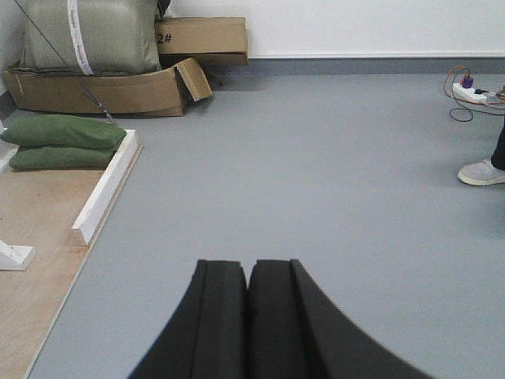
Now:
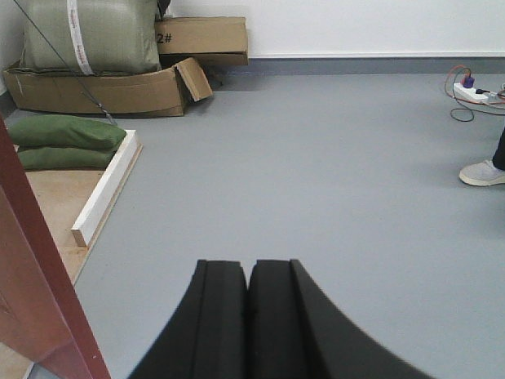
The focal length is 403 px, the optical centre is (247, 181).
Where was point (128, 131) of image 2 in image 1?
[128, 131]
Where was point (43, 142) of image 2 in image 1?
[43, 142]
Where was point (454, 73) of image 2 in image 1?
[453, 74]
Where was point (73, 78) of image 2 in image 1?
[74, 78]
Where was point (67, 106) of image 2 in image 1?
[67, 106]
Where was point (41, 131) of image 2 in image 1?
[41, 131]
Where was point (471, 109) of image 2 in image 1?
[470, 109]
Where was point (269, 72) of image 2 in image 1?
[269, 72]
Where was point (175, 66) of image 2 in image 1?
[175, 66]
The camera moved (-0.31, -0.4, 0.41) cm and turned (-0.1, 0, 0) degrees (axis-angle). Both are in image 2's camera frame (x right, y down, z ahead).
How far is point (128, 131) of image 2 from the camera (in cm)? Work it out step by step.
Same point in image 1: (128, 131)
Lens distortion: small
Without the rotation = (128, 131) rotated by (0.1, 0, 0) degrees = (128, 130)
Shift in y = 130 - 131 = -1 px, too small to triangulate
Estimated depth ≈ 185.8 cm
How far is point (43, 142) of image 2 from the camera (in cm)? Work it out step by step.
Same point in image 1: (43, 142)
Lens distortion: small
Without the rotation = (43, 142) rotated by (0.1, 0, 0) degrees = (43, 141)
Shift in y = 141 - 142 = -1 px, too small to triangulate
Estimated depth ≈ 172.2 cm
